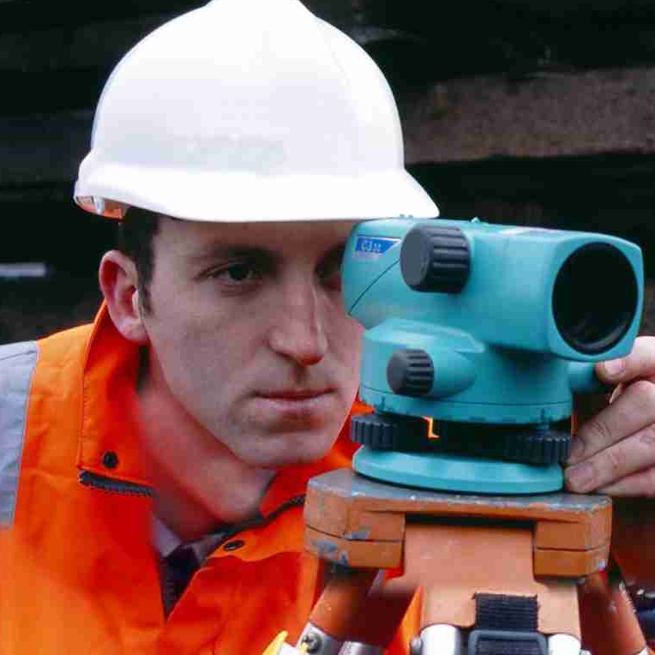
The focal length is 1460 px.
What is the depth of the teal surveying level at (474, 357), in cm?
128.2
